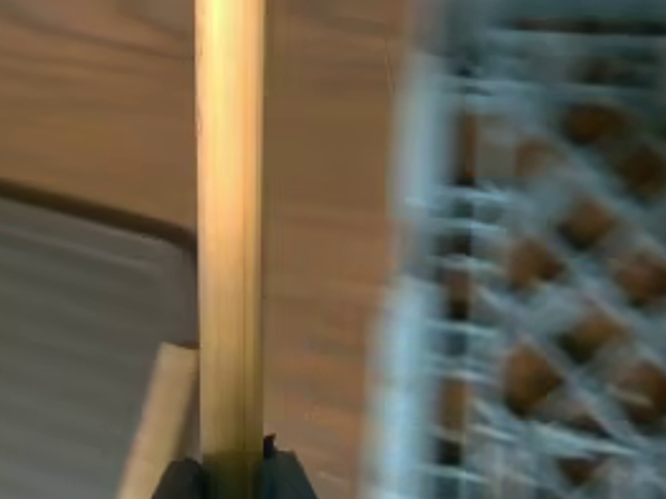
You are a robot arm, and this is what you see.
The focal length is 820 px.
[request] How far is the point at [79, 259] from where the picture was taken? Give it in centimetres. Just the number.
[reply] 43.1
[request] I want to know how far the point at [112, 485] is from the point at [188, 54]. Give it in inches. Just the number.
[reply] 9.4
